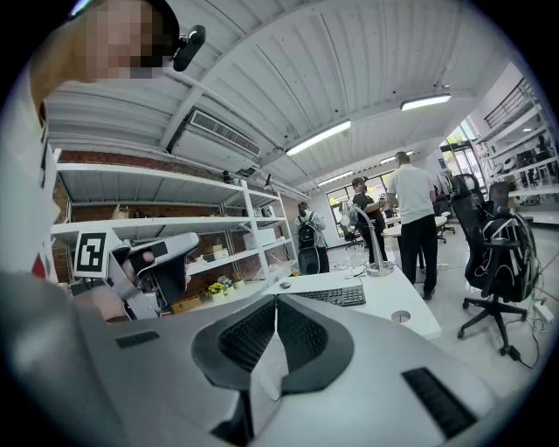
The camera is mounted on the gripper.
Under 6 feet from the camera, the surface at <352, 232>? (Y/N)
N.
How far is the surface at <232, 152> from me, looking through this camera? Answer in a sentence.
It's roughly 6.2 feet from the lens.
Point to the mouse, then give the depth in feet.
<284, 285>, 2.7 feet
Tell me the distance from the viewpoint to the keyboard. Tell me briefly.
Roughly 1.7 feet.
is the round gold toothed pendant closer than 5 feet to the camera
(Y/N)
I can't tell, because I don't see any round gold toothed pendant.
